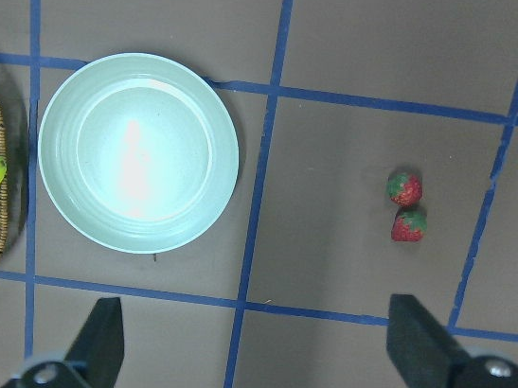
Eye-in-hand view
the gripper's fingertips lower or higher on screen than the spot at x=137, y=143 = lower
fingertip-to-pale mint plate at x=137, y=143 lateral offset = 104 millimeters to the left
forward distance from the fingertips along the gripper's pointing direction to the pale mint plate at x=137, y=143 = 298 millimeters
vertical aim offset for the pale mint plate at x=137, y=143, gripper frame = 33 millimeters up
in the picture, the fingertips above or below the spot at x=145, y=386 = above
